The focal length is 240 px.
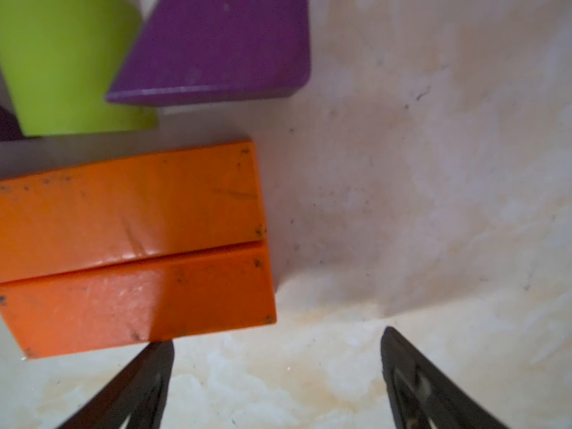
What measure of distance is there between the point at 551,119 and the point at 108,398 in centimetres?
17.1

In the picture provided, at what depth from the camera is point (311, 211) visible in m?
0.093

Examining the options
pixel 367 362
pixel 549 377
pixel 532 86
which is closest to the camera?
pixel 532 86

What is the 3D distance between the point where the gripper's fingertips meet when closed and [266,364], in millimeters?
26

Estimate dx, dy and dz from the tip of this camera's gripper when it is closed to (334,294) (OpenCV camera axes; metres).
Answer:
(0.026, -0.017, 0.012)

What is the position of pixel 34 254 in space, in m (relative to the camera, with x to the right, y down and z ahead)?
(-0.078, 0.011, 0.070)

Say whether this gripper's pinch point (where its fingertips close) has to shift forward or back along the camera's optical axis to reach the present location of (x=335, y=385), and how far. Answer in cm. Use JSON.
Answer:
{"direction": "forward", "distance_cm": 3.0}

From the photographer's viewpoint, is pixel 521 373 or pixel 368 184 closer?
pixel 368 184

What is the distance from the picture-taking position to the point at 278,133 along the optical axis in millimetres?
82

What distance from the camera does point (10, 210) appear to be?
0.213 feet

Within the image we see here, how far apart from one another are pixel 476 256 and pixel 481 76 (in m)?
0.068

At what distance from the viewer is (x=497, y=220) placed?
0.106m

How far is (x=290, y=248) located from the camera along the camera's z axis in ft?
0.319

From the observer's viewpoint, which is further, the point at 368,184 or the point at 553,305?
the point at 553,305

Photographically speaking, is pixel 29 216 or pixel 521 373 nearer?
pixel 29 216

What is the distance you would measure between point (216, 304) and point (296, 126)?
0.063m

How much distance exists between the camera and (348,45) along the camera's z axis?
0.077 metres

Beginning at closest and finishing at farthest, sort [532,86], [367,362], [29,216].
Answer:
[29,216], [532,86], [367,362]

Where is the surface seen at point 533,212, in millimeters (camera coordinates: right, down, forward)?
(103, -1, 107)

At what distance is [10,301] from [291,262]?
96 mm

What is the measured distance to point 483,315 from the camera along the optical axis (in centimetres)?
12.2

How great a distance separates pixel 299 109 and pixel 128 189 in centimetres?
5.8

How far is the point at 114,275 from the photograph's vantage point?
74 mm

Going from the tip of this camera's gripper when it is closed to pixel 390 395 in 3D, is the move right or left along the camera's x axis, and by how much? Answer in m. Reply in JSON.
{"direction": "right", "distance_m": 0.046}

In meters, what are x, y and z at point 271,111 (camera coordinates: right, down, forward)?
(-0.005, -0.032, 0.080)

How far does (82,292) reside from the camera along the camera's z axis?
0.075 metres

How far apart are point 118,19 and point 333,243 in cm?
9.3
